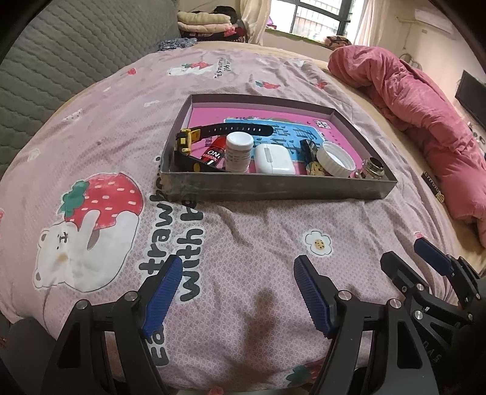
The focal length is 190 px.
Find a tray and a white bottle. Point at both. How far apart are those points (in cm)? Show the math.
Tray: at (273, 187), depth: about 18.5 cm
White bottle: at (239, 152), depth: about 17.6 cm
Difference in the image plane: about 4.8 cm
Depth difference = 18.5 - 17.6 = 0.9 cm
Straight-line distance = sqrt(difference in the image plane^2 + depth difference^2) = sqrt(4.8^2 + 0.9^2) = 4.9 cm
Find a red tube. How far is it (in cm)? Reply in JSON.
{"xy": [214, 153], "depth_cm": 21.3}
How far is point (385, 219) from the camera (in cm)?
20.1
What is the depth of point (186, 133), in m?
0.185
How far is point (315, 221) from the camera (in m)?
0.195
